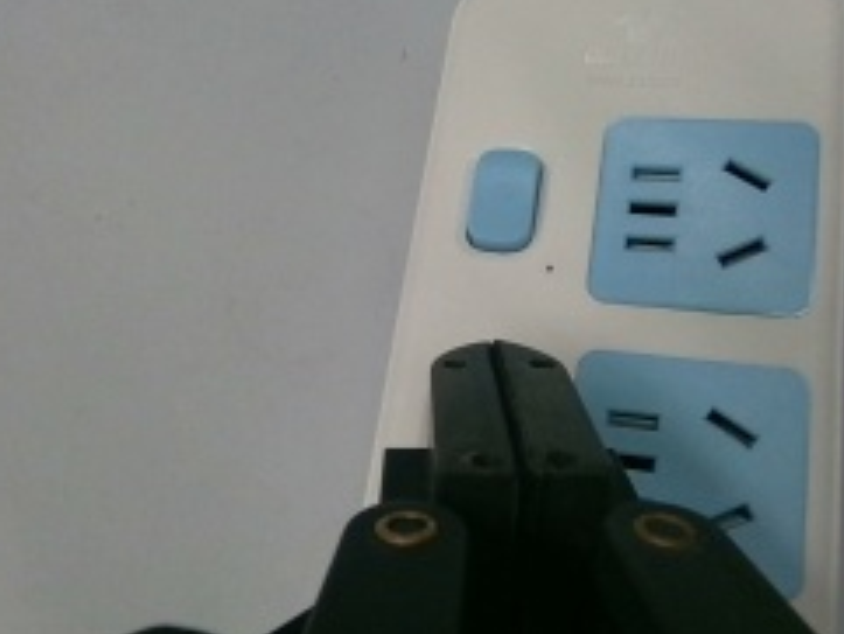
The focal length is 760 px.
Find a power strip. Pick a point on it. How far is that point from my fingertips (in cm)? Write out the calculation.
Where the fingertips would meet: pixel (472, 391), depth ≈ 11.2 cm
Power strip: pixel (653, 278), depth ≈ 12.2 cm
Ahead = object depth - fingertip depth = 12.2 - 11.2 = 1.0 cm
Right of the fingertips ≈ 3.0 cm
Down from the fingertips ≈ -1.7 cm
Straight-line distance = √(ahead² + right² + down²) = √(1.0² + 3.0² + (-1.7)²) = 3.6 cm
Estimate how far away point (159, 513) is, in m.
0.162
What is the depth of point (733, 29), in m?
0.131
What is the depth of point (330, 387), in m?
0.161
